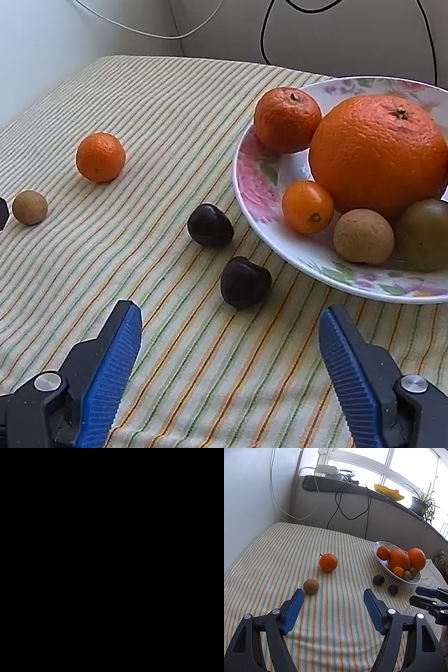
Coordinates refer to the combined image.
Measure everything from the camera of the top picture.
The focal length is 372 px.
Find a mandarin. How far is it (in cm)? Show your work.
Pixel: (100, 156)
Edge pixels: (89, 180), (111, 134)
Apparent span = √((111 - 89)² + (180 - 134)²) = 51 px
Actual span ≈ 3.6 cm
Depth = focal length × actual span / apparent span = 372 × 3.6 / 51 = 26.3 cm
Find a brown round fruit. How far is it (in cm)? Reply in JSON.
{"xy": [30, 208], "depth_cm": 23.7}
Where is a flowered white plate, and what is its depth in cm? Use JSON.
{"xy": [267, 172], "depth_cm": 20.3}
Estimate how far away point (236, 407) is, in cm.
13.8
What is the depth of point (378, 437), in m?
0.062
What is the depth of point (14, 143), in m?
0.342
